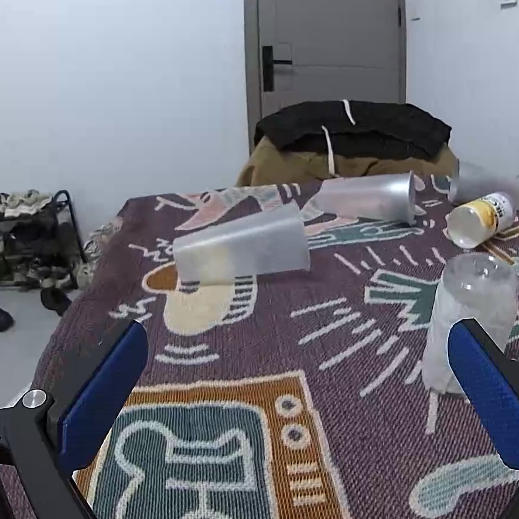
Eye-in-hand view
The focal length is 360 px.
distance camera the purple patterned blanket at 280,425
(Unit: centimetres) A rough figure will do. 23 cm
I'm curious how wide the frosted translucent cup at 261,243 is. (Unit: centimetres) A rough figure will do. 7 cm
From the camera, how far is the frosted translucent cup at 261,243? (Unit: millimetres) 400 mm
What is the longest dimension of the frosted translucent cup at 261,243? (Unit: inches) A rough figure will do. 6 in
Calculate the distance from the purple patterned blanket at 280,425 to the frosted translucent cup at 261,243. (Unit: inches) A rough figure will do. 8 in
